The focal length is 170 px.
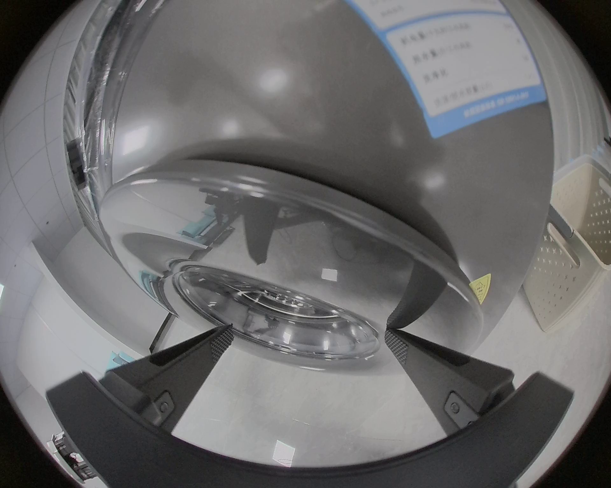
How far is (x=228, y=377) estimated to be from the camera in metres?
0.315

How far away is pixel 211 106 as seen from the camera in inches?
1.85

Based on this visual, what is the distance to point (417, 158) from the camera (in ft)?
0.150

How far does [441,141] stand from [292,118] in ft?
0.165

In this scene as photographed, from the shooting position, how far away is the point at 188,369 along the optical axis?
0.053m

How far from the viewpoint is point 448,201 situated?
0.157 ft

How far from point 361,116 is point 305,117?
0.70 inches

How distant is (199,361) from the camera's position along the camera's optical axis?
6.3 centimetres

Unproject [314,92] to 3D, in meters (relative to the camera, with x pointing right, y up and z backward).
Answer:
(0.003, 0.047, -0.040)

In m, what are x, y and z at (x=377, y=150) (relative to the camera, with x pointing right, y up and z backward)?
(0.024, 0.031, -0.048)

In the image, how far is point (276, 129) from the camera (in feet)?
0.165

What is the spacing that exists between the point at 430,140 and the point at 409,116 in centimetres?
1.0

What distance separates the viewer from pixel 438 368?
4.8 cm

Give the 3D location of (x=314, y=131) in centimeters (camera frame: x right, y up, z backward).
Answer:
(0.3, 3.7, -4.9)

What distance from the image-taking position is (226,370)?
0.322 metres
